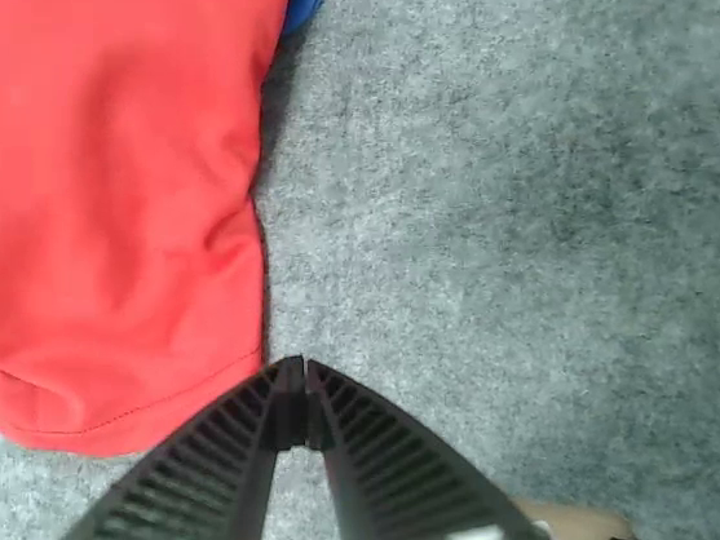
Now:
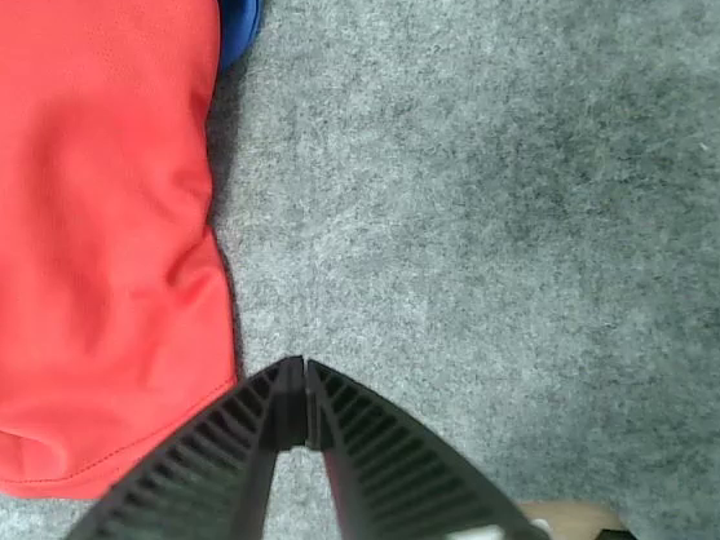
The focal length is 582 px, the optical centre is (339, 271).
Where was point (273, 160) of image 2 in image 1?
[322, 135]
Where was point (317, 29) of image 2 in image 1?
[381, 6]
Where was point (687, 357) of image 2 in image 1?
[718, 375]
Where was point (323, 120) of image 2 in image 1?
[377, 100]
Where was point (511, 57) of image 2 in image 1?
[576, 55]
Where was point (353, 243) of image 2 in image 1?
[394, 227]
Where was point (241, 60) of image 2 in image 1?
[300, 29]
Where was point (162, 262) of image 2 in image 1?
[201, 225]
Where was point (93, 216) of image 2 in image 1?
[139, 171]
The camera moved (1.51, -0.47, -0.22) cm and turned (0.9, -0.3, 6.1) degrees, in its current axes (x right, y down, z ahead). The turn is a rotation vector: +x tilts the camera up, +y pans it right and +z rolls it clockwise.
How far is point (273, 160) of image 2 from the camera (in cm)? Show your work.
Match in image 1: (322, 135)
Lens distortion: small
Corrected for the turn = (322, 135) rotated by (-0.9, 0.3, -6.1) degrees = (311, 147)
Parallax in x = 311 - 273 = 38 px
Pixels from centre = 311 - 339 = -28 px
Depth = (focal length × move right - pixels from centre × move ahead) / parallax = (582 × 1.51 - (-28) × (-0.22)) / 38 = (878.82 - 6.16) / 38 = 872.66 / 38 = 23.0 cm
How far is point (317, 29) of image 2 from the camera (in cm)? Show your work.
Match in image 1: (381, 6)
Lens distortion: small
Corrected for the turn = (381, 6) rotated by (-0.9, 0.3, -6.1) degrees = (356, 14)
Parallax in x = 356 - 317 = 39 px
Pixels from centre = 356 - 339 = 17 px
Depth = (focal length × move right - pixels from centre × move ahead) / parallax = (582 × 1.51 - 17 × (-0.22)) / 39 = (878.82 - (-3.74)) / 39 = 882.56 / 39 = 22.6 cm
